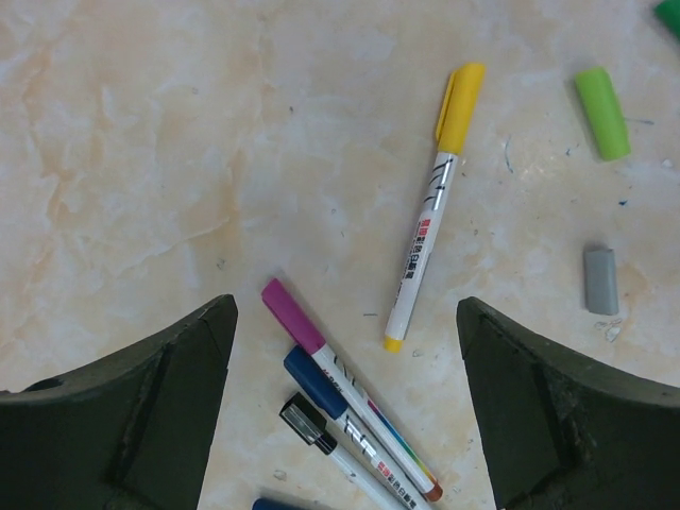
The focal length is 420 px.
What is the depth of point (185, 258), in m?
0.22
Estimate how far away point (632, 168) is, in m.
0.19
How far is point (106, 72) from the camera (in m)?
0.21
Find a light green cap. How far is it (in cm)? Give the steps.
Pixel: (593, 82)
Edges: (589, 70), (620, 157)
Apparent size = √((620 − 589)² + (157 − 70)²) = 92 px
Real size ≈ 4.1 cm
Distance = focal length × real size / apparent size = 420 × 4.1 / 92 = 18.7 cm
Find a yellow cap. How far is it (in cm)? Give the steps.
Pixel: (463, 87)
Edges: (445, 151), (471, 62)
Apparent size = √((471 − 445)² + (151 − 62)²) = 93 px
Real size ≈ 4.1 cm
Distance = focal length × real size / apparent size = 420 × 4.1 / 93 = 18.5 cm
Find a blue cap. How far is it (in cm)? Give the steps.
Pixel: (299, 361)
Edges: (290, 353), (341, 414)
Apparent size = √((341 − 290)² + (414 − 353)²) = 80 px
Real size ≈ 4.1 cm
Distance = focal length × real size / apparent size = 420 × 4.1 / 80 = 21.5 cm
